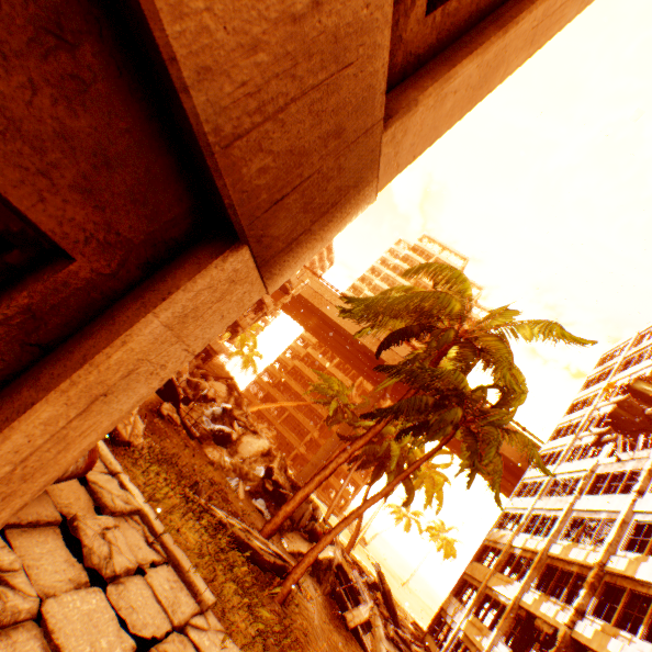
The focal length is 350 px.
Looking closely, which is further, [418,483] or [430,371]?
[418,483]

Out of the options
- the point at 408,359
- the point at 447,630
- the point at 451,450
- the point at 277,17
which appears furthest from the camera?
the point at 451,450

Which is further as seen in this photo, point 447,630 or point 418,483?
point 418,483

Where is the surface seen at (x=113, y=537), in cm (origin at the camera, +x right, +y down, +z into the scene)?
(-267, 265, 445)

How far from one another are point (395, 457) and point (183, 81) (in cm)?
3090

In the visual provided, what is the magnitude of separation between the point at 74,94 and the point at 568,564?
80.2ft

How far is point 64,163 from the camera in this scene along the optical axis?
709 mm

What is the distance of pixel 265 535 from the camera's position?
12.0 meters

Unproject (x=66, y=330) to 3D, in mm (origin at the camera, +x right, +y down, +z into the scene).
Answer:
(-707, 13, 950)

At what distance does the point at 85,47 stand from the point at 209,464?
16.2 meters

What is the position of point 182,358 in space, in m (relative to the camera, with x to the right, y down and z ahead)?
(-0.49, 0.11, 1.21)

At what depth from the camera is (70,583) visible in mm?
3566

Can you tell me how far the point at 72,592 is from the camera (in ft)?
11.3

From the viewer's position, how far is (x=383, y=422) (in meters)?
11.5

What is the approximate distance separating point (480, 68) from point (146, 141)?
1528 millimetres

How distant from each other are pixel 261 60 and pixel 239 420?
84.4 feet

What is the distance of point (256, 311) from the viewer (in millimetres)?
34001

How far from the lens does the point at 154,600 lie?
4385 millimetres

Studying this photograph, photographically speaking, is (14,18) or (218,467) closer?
(14,18)

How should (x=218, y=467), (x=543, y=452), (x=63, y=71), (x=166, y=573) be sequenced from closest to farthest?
(x=63, y=71) → (x=166, y=573) → (x=218, y=467) → (x=543, y=452)

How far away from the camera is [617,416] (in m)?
26.5

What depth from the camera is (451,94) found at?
4.94ft

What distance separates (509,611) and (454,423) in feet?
54.3
